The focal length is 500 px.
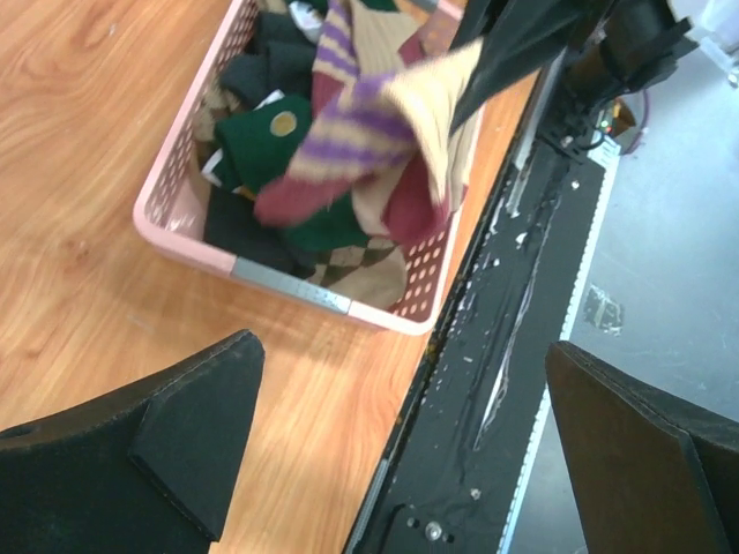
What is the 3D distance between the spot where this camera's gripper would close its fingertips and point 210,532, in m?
0.07

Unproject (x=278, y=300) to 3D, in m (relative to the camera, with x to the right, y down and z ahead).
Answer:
(-0.072, 0.019, 0.407)

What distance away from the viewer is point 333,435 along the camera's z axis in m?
0.40

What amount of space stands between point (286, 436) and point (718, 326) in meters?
0.56

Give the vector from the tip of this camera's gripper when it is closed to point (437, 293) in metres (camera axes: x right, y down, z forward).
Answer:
(0.040, -0.008, 0.215)

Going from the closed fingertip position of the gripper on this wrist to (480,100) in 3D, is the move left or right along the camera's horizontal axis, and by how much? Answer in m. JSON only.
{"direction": "right", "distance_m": 0.040}

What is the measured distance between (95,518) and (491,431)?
1.364 feet

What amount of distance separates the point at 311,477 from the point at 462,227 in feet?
0.87

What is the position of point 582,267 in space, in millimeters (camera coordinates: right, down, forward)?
(235, -11, 534)

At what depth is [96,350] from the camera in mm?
353

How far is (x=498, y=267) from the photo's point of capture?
1.622ft

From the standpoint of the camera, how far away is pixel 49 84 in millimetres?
382

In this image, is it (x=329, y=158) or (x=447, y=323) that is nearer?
(x=329, y=158)

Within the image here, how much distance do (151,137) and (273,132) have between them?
0.12 metres

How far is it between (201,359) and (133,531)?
42mm

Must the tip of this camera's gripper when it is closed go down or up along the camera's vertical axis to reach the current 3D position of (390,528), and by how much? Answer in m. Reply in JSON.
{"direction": "down", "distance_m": 0.179}

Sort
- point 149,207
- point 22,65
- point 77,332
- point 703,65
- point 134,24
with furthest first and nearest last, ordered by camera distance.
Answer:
point 703,65 > point 134,24 > point 22,65 > point 77,332 > point 149,207

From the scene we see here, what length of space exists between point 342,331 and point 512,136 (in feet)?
0.98

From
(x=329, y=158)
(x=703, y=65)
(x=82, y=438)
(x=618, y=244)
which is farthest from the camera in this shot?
(x=703, y=65)

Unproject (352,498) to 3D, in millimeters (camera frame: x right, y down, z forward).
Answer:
(-13, 174, 391)

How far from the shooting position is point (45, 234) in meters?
0.36

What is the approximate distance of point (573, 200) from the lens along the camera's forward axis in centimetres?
55.2

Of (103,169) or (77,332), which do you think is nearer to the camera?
(77,332)

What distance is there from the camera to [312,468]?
0.39 metres

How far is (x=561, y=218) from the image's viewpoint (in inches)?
21.20

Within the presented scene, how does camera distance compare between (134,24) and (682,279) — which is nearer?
(134,24)

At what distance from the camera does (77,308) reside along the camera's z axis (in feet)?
1.17
